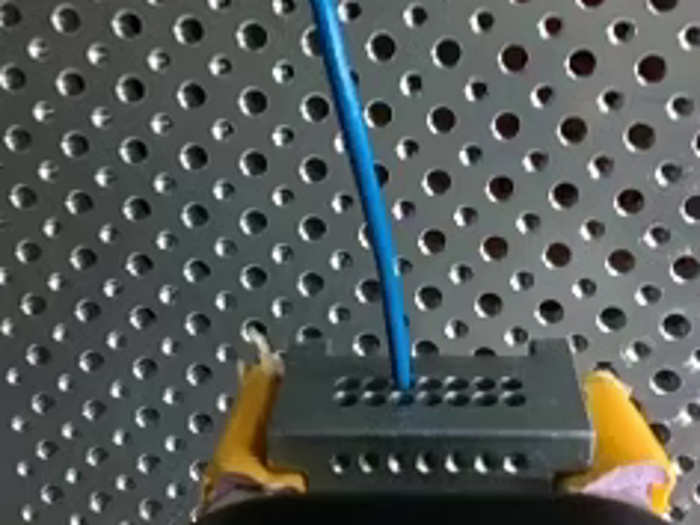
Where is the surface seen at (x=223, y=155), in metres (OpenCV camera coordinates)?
(-0.041, -0.035, 0.293)

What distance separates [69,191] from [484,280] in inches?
5.61

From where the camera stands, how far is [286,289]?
1.001ft

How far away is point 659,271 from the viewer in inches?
10.84

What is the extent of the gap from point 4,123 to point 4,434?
0.398ft

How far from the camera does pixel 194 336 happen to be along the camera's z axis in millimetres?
319

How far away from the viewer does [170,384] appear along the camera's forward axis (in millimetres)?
328

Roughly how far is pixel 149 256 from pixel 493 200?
0.12m

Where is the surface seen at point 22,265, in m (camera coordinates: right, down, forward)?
(-0.114, 0.001, 0.323)

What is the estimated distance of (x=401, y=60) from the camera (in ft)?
0.89

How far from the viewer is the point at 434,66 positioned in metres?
0.27

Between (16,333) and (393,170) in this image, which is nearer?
(393,170)

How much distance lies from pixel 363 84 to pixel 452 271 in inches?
2.62

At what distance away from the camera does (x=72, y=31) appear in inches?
11.51

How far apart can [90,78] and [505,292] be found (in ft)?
0.49

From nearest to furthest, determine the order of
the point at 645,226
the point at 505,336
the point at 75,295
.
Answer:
the point at 645,226
the point at 505,336
the point at 75,295

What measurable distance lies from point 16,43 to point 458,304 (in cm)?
16.5

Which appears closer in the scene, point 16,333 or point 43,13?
point 43,13

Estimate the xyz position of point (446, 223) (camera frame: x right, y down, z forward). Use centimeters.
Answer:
(3.1, -1.2, 28.5)

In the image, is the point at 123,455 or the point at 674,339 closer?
the point at 674,339

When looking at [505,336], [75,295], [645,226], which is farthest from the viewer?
[75,295]

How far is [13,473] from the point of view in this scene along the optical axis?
0.36 meters

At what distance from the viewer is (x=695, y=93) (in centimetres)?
25.6
